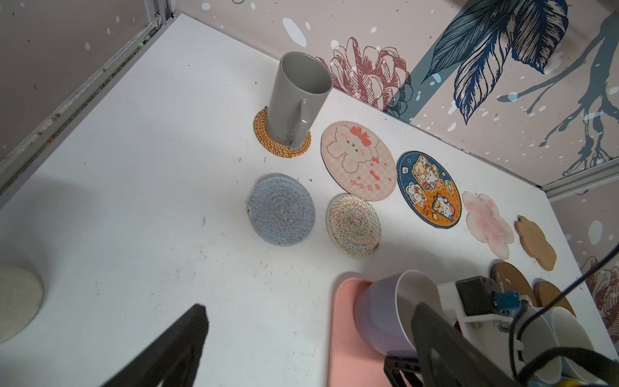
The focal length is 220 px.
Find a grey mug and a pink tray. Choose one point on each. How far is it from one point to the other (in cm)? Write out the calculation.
Grey mug: pixel (287, 112), depth ≈ 32.1 cm
Pink tray: pixel (355, 363), depth ≈ 28.1 cm
Gap across the image ≈ 33.1 cm
Depth gap = 32.1 - 28.1 = 4.0 cm
Distance = sqrt(gap across the image^2 + depth gap^2) = sqrt(33.1^2 + 4.0^2) = 33.3 cm
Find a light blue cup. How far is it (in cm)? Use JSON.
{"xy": [385, 304], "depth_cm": 25.0}
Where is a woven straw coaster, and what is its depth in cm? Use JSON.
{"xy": [276, 148], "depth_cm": 37.7}
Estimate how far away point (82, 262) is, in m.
0.228
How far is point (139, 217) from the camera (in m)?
0.263
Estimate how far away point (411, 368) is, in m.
0.222
